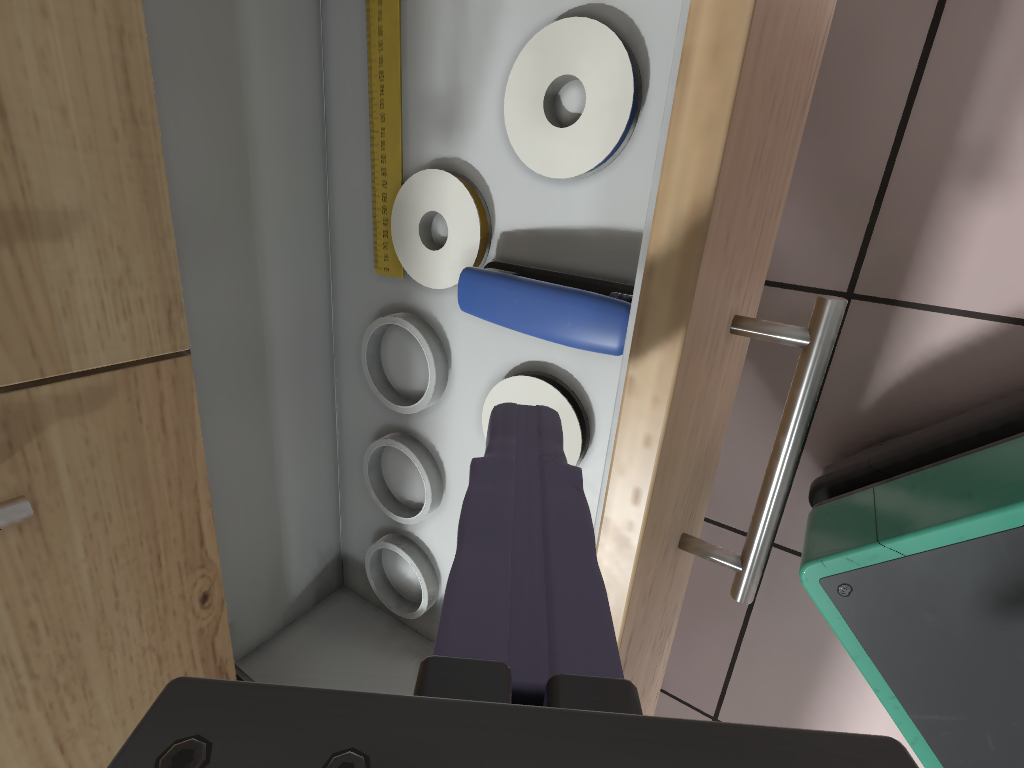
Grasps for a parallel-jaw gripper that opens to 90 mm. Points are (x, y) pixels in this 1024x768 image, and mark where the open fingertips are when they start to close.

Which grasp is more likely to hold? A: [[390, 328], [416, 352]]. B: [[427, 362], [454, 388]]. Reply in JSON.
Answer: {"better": "B", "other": "too_narrow"}

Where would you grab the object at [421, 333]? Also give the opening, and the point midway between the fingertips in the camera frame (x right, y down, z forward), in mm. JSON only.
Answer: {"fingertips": [[387, 302], [399, 336]], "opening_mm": 32, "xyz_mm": [-107, -58, 470]}

